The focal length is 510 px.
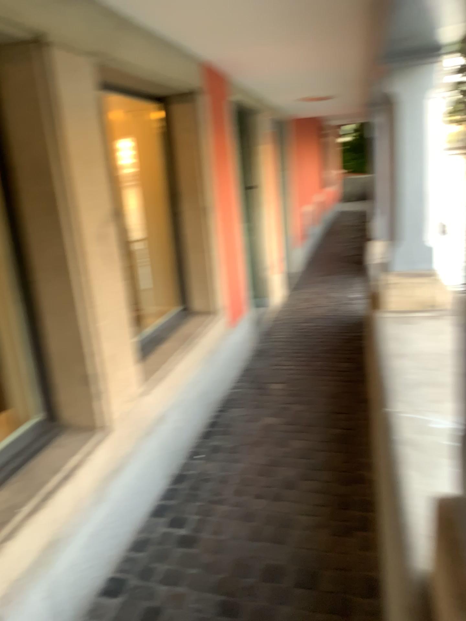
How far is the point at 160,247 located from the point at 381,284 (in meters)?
1.58

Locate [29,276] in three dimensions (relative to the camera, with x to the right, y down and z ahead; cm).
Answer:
(-75, -12, 188)

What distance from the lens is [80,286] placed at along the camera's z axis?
1.84 meters

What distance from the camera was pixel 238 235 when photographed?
3752 millimetres

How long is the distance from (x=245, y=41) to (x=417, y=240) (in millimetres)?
1384

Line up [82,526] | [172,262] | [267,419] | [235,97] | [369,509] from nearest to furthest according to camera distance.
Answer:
[82,526] < [369,509] < [267,419] < [172,262] < [235,97]

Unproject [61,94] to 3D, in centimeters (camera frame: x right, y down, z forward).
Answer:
(-57, -70, 169)

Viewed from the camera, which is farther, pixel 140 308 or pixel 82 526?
pixel 140 308

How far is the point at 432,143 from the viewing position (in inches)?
89.4

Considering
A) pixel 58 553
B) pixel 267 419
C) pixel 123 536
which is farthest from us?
pixel 267 419

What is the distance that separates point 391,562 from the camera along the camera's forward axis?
3.48 ft

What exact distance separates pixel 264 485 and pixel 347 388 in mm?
1156

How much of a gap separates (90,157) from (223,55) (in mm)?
1521

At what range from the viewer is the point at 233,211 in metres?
3.62

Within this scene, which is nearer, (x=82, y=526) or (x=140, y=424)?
(x=82, y=526)

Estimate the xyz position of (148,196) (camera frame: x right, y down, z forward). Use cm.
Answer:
(-57, -75, 342)

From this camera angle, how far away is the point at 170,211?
3.38 meters

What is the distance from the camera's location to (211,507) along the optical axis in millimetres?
2260

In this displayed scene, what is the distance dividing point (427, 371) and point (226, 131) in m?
2.17

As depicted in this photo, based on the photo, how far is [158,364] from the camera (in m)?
2.59

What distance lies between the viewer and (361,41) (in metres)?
2.91

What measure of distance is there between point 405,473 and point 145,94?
2292mm
